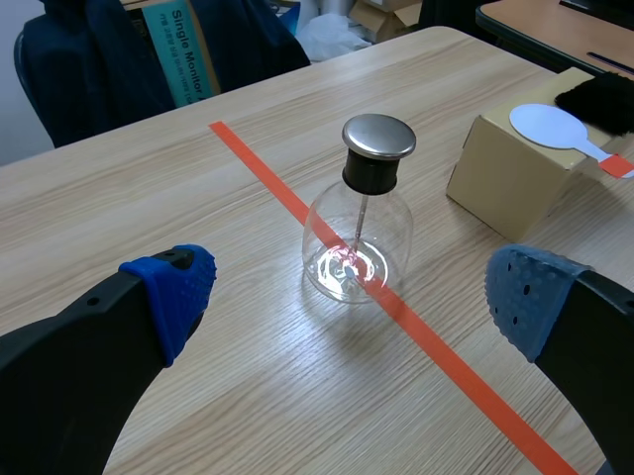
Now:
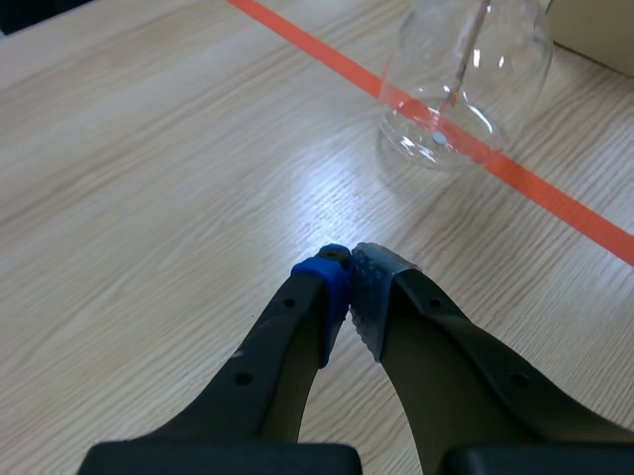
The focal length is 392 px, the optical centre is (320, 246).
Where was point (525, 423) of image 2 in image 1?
on the gripper
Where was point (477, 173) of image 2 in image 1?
[370, 307]
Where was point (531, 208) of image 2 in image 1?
[403, 337]
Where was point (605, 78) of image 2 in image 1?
[488, 236]
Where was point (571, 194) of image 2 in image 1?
[435, 329]
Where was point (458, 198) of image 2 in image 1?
[351, 323]
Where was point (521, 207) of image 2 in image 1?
[396, 336]
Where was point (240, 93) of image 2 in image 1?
[212, 218]
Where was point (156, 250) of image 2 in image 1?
hidden
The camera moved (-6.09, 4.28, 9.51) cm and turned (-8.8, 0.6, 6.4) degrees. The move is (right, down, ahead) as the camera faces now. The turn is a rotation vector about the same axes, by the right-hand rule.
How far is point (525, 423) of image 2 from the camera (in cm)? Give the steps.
Match in image 1: it moves with the camera, so can't triangulate
Depth ≈ 6.0 cm
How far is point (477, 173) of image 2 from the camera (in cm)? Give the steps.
Match in image 1: (370, 307)
Lens distortion: small
Corrected for the turn = (370, 307) rotated by (8.8, -0.6, -6.4) degrees = (368, 241)
Disparity in x = 368 − 477 = -109 px
Pixels from centre = 368 − 320 = 48 px
Depth = (focal length × move right − pixels from centre × move ahead) / disparity = (392 × (-6.09) − 48 × 9.51) / (-109) = (-2387.28 − 456.48) / (-109) = -2843.76 / (-109) = 26.1 cm
